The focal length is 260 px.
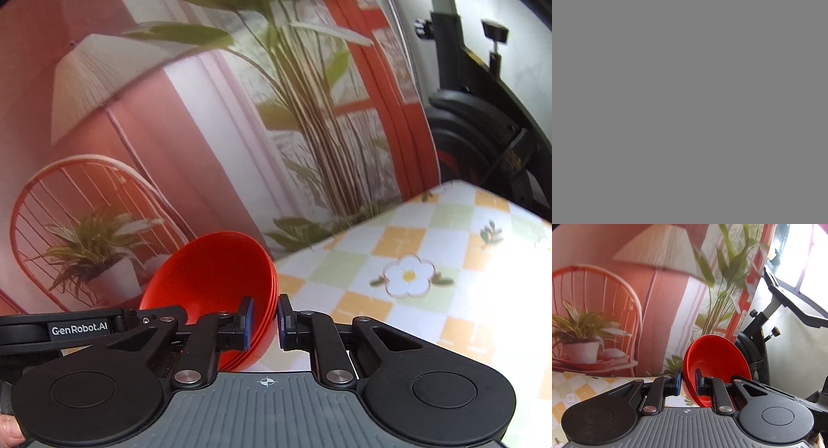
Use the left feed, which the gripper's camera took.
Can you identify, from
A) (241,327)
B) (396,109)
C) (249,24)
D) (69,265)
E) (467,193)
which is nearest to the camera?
(241,327)

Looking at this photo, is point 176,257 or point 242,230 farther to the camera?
point 242,230

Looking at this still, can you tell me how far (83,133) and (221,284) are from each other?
0.356 metres

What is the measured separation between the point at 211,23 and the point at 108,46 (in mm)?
164

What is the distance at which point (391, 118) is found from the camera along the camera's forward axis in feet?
1.264

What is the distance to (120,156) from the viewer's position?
14.17 inches

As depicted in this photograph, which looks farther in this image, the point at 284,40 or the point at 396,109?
the point at 396,109

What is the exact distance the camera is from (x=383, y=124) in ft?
1.282

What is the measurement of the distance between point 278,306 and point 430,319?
15.9 cm

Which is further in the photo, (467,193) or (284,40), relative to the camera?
(284,40)

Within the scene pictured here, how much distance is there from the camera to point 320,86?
358 millimetres

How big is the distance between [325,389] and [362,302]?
209mm

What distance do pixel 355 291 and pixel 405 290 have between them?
55 mm

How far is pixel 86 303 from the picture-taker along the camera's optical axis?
1.675 feet

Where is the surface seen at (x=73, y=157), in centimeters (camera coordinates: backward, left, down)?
(-33.2, 32.3, -13.9)

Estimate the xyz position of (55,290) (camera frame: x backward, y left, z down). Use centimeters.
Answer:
(-45.9, 50.2, 11.9)

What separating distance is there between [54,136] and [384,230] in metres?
0.534

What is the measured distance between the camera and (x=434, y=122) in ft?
1.510

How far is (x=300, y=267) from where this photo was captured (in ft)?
1.092

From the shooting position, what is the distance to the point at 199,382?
54mm

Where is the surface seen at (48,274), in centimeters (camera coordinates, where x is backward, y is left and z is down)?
(-43.1, 49.2, 7.7)

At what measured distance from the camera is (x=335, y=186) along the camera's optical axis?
17.87 inches

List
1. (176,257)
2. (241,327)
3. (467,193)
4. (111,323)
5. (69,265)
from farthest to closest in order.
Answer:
(69,265) > (467,193) > (176,257) > (111,323) > (241,327)
